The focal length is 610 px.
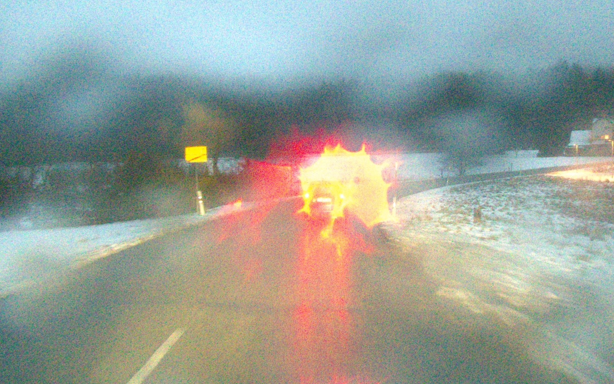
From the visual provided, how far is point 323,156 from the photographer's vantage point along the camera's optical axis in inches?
856

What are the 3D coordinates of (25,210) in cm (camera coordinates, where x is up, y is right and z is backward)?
(-95, -1552, -3363)

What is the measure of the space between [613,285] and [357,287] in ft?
13.6

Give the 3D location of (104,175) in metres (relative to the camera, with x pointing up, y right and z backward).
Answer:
(0.92, -11.97, -35.83)

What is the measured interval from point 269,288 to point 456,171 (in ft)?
207

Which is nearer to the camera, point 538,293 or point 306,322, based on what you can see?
point 306,322

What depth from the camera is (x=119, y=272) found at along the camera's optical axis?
10.1 metres

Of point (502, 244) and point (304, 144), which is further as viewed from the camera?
point (304, 144)

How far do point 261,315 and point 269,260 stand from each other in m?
4.69

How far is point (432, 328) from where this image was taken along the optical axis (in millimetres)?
7037

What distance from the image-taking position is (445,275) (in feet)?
35.2

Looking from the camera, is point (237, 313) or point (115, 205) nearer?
point (237, 313)

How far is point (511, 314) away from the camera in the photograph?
7.70 metres

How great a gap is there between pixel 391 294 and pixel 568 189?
156 feet

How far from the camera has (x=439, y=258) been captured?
43.4 feet

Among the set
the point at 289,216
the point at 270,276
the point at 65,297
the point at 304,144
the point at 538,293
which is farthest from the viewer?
the point at 304,144

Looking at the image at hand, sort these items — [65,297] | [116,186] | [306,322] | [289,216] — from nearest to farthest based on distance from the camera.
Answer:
[306,322]
[65,297]
[289,216]
[116,186]

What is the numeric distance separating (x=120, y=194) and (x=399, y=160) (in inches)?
751

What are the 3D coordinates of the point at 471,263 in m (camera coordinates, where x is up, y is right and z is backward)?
(-1.37, 3.32, -12.17)

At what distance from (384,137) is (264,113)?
84.5ft

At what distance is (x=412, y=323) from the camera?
23.4 ft

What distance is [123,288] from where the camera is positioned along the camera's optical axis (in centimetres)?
886

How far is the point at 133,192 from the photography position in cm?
3649
